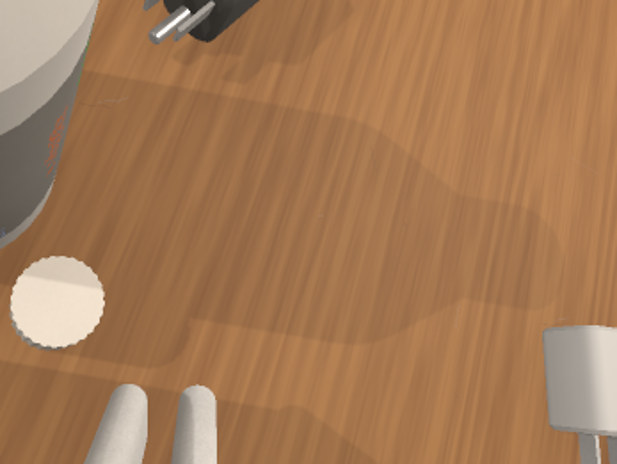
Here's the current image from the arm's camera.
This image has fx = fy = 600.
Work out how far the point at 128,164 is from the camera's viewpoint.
About 17.8 cm.
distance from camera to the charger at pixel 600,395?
About 21.2 cm.
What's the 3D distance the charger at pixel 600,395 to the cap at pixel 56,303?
About 17.3 cm.
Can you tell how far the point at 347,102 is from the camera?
About 22.0 cm.
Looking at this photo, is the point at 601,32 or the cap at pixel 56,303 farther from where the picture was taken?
The point at 601,32.
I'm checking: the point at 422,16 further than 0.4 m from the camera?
Nope.
